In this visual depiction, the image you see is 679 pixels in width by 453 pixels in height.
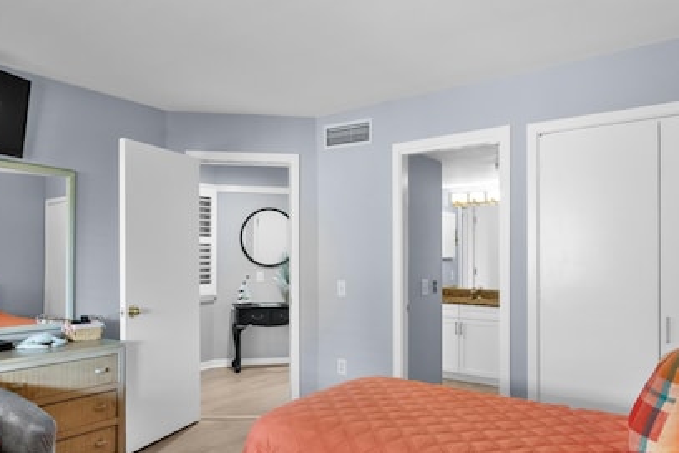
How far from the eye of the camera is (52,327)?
321 centimetres

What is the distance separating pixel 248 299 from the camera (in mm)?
5984

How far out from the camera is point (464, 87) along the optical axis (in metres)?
3.56

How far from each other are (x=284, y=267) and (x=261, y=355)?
1072 millimetres

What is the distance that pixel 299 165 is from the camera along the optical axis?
420cm

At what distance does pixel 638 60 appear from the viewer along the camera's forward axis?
2950 mm

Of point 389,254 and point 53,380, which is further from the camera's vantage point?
point 389,254

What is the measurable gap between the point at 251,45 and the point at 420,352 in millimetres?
2677

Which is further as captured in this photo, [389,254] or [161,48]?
[389,254]

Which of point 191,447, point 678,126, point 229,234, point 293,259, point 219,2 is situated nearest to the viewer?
point 219,2

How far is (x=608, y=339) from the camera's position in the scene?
9.72 ft

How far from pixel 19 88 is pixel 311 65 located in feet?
5.77

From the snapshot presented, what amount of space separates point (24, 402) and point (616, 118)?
342cm

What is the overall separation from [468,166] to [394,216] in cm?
181

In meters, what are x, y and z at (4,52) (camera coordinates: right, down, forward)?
(-1.89, -0.97, 2.88)

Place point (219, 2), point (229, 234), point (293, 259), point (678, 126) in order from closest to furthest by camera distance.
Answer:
1. point (219, 2)
2. point (678, 126)
3. point (293, 259)
4. point (229, 234)

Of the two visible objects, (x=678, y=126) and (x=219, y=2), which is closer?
(x=219, y=2)

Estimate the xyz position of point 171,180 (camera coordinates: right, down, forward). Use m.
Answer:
(-1.21, -0.33, 3.69)

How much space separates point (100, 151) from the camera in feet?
11.8

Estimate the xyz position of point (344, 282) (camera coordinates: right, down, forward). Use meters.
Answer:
(0.03, 0.45, 4.04)

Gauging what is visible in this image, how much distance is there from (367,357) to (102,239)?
212 cm

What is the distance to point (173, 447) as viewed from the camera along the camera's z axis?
3.40m

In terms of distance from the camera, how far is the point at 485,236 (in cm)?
600
